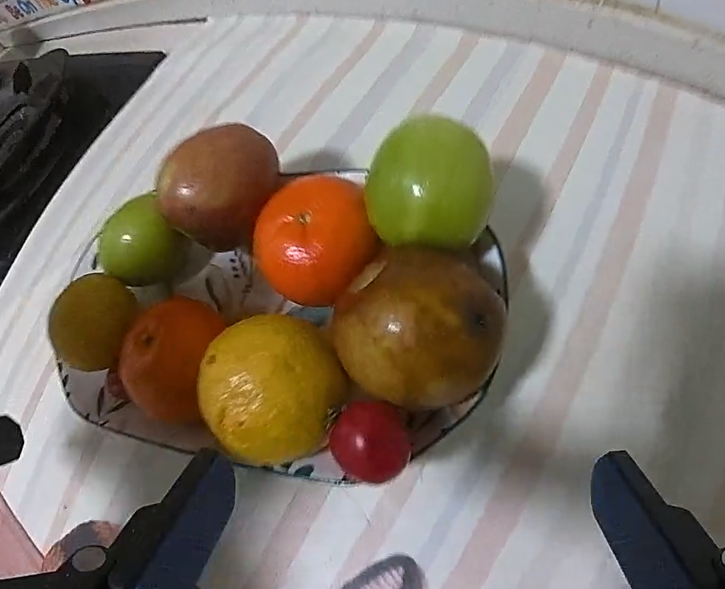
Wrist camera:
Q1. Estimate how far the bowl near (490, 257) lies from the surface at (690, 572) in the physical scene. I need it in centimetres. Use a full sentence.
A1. The distance of the surface at (690, 572) from the bowl near (490, 257) is about 16.9 centimetres.

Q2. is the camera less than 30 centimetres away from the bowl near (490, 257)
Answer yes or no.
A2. Yes

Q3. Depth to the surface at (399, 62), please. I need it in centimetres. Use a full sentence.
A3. Measured from the camera, the surface at (399, 62) is 33.3 centimetres away.

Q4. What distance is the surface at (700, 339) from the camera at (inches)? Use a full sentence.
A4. The surface at (700, 339) appears at a camera distance of 7.7 inches.

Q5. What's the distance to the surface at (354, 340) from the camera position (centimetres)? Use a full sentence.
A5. From the viewpoint of this photo, the surface at (354, 340) is 17.8 centimetres away.

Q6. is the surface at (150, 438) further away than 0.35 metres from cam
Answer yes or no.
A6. No

